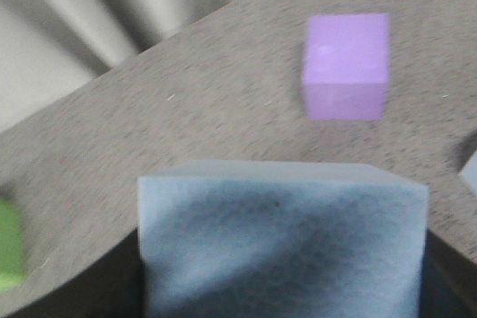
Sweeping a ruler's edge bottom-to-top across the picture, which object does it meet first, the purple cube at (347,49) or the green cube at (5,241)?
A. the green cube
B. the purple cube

A. the green cube

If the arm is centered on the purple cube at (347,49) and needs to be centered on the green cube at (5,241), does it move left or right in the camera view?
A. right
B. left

B. left

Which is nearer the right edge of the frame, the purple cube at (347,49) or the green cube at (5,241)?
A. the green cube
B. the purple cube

B. the purple cube

